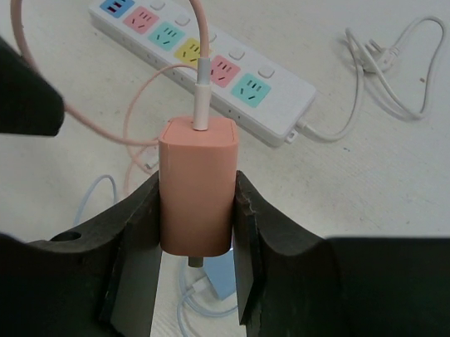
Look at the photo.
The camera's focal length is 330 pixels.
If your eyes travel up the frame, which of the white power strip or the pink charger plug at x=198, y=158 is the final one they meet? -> the white power strip
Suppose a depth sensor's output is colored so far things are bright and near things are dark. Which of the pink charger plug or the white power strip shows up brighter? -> the white power strip
